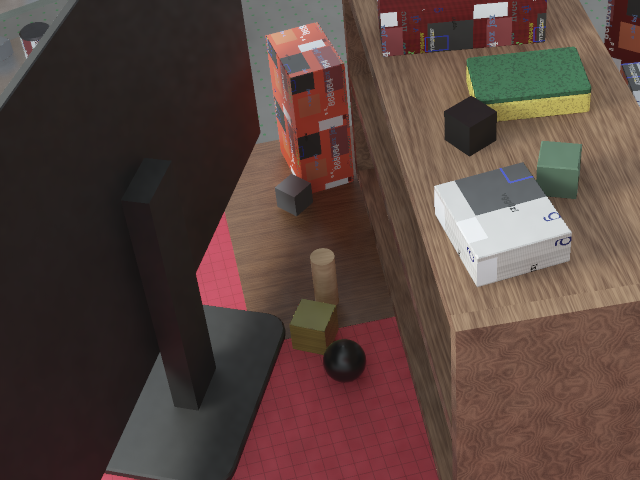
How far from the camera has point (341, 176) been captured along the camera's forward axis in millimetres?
1418

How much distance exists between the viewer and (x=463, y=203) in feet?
3.02

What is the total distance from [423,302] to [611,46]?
43.4 centimetres

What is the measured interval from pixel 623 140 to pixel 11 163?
491 mm

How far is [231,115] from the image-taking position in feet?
4.14

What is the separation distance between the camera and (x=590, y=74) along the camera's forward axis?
1.07 metres

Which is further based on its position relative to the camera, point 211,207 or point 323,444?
point 211,207

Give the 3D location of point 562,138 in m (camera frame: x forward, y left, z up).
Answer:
(1.015, -0.200, 0.084)

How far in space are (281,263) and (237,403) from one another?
0.20 metres

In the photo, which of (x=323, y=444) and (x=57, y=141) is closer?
(x=57, y=141)

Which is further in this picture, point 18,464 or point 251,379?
point 251,379

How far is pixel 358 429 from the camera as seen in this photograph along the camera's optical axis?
1.17 metres

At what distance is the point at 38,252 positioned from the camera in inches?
34.71

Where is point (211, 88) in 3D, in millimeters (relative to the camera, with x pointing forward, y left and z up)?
(1195, 106, 147)

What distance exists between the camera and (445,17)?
109.1 centimetres

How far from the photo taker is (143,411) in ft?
3.92

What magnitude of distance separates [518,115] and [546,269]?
6.98 inches
